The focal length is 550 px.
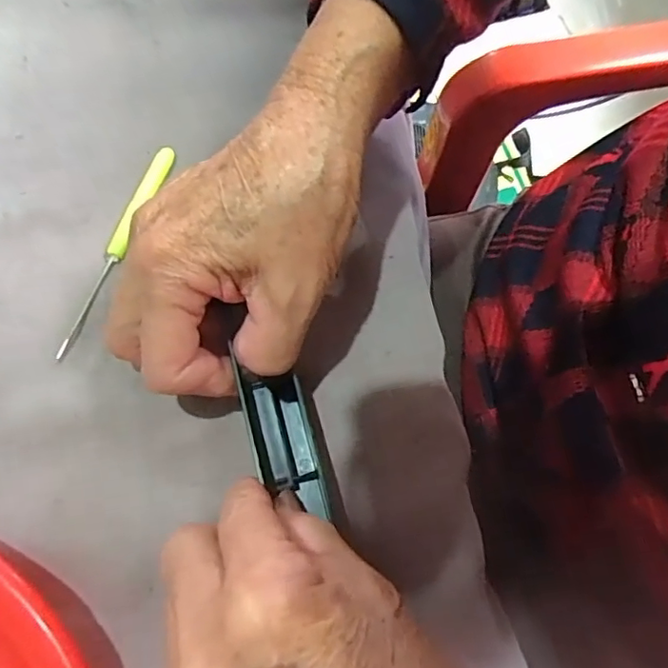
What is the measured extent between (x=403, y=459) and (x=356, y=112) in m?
0.14

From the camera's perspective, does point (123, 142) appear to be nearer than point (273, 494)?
No

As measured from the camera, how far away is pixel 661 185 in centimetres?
22.9

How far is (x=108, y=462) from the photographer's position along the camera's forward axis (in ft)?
0.76

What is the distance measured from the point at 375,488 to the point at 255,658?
0.11 m

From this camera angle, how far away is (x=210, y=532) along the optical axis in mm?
184

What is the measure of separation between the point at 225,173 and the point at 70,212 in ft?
0.41

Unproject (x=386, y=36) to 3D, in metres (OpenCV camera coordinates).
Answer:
(0.019, -0.106, 0.197)

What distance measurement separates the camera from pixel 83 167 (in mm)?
287

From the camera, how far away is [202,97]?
30.9 cm

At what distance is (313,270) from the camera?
0.629 feet

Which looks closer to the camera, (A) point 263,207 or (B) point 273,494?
(A) point 263,207

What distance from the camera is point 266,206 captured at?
0.18m

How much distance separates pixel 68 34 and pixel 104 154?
0.08 m

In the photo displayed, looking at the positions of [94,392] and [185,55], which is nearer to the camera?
[94,392]

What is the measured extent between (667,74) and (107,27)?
342 mm

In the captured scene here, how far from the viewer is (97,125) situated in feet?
0.98

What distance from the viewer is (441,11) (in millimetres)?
205

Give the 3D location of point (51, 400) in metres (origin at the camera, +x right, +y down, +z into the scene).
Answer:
(-0.122, 0.029, 0.239)

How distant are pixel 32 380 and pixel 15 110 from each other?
155 millimetres

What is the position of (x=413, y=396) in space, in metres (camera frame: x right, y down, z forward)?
(0.035, 0.027, 0.242)

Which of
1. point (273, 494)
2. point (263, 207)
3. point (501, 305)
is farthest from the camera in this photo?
point (501, 305)

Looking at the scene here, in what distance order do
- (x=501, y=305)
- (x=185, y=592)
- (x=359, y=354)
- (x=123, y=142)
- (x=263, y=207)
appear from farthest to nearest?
(x=501, y=305) → (x=123, y=142) → (x=359, y=354) → (x=263, y=207) → (x=185, y=592)
